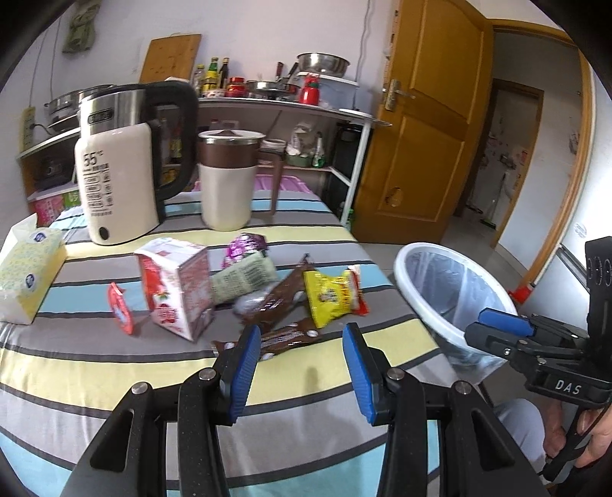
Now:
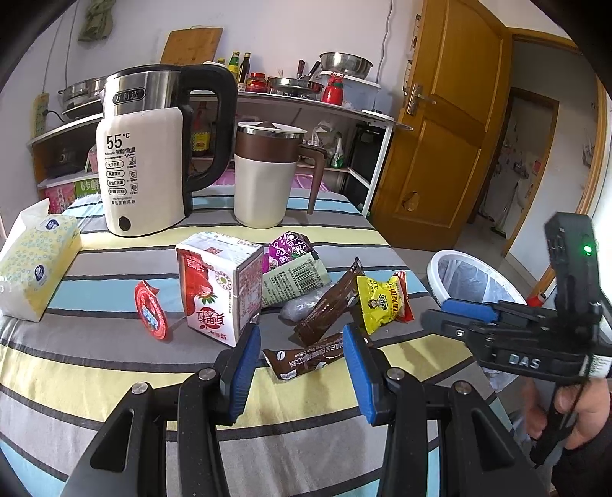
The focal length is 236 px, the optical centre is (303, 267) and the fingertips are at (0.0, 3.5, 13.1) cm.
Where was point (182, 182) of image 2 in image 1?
[154, 191]
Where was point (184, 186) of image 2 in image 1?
[156, 195]
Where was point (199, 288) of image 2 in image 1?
[156, 287]
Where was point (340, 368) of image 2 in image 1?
[290, 360]
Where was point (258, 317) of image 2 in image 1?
[212, 312]
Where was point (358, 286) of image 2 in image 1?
[306, 281]
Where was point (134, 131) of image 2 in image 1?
[106, 149]
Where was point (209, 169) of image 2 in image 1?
[177, 178]
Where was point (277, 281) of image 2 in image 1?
[229, 279]
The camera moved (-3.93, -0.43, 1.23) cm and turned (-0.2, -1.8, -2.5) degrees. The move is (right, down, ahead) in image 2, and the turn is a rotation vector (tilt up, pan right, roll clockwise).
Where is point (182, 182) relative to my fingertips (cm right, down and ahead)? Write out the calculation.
Same point in image 1: (154, 191)
Lens distortion: too large to triangulate
Estimated depth ~ 27.3 cm
Right of the camera ~ -16.3 cm
Down from the camera ~ -11.5 cm
Offset = (right, down, depth) - fingertips = (-16.3, -11.5, 27.3) - (0.0, 3.5, 13.1) = (-16.3, -15.0, 14.2) cm
If I closed now, would that point be between the fingertips? no
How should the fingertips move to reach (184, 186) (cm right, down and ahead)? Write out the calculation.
Same point in image 1: (156, 195)
Lens distortion: too large to triangulate
Estimated depth ~ 27.9 cm
Right of the camera ~ -16.3 cm
Down from the camera ~ -11.0 cm
Offset = (right, down, depth) - fingertips = (-16.3, -11.0, 27.9) - (0.0, 3.5, 13.1) = (-16.3, -14.5, 14.8) cm
If I closed now, would that point be between the fingertips? no
